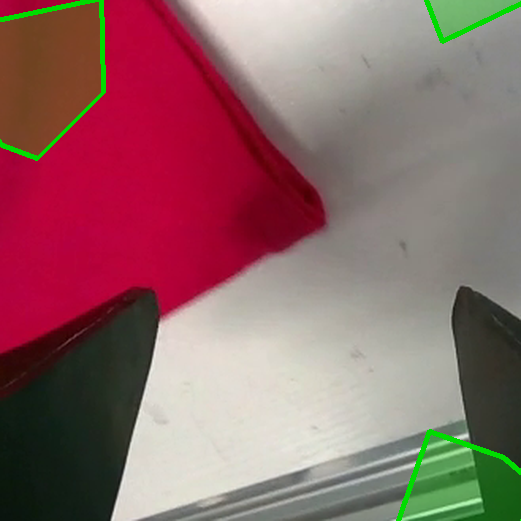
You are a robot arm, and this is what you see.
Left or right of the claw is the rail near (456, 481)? right
